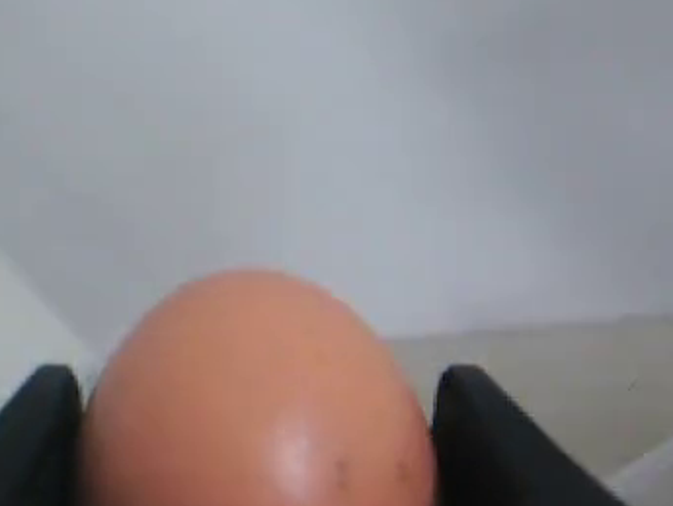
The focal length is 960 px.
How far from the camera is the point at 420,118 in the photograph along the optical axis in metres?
0.54

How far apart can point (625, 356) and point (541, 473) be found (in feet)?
1.51

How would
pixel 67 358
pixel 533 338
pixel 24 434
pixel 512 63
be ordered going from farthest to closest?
pixel 67 358 → pixel 533 338 → pixel 512 63 → pixel 24 434

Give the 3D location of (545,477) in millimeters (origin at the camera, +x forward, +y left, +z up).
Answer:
(95, -20, -21)

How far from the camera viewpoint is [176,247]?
78.6 cm

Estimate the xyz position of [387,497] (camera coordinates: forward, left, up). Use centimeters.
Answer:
(10.0, -0.5, -2.4)

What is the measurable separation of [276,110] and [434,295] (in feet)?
0.55

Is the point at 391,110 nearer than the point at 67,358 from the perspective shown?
Yes

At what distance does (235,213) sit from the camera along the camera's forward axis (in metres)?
0.71

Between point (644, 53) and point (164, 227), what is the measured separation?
438 mm

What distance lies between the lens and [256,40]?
0.56 metres

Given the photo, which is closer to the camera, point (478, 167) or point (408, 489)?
point (408, 489)

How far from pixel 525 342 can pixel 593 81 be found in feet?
0.63

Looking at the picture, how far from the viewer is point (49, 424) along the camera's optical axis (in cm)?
10.0

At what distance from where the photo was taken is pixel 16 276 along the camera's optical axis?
0.97 metres

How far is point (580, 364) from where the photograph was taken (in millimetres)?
554

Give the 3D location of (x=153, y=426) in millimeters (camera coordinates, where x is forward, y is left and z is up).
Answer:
(99, 19, -18)

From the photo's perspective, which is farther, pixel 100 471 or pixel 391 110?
pixel 391 110

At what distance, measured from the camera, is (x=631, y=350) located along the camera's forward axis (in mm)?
537

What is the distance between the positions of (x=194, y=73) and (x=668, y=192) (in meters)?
0.30

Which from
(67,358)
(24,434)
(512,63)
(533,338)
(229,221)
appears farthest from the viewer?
(67,358)

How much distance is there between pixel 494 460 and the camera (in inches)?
3.91

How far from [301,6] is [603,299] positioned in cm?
24.2
